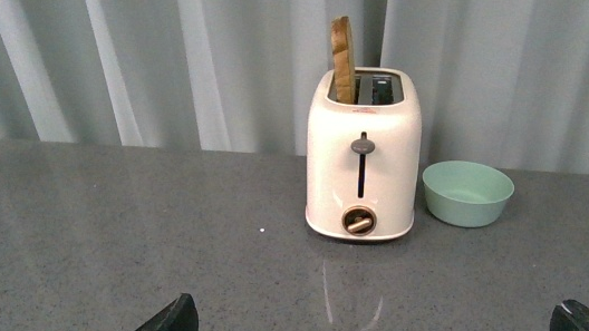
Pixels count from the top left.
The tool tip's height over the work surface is 24.0 cm.
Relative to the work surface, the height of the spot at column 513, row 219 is 0.0 cm.
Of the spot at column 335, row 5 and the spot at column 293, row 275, the spot at column 293, row 275 is lower.
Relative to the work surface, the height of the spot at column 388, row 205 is 6.5 cm.
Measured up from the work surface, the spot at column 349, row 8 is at 24.3 cm.
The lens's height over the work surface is 31.0 cm.
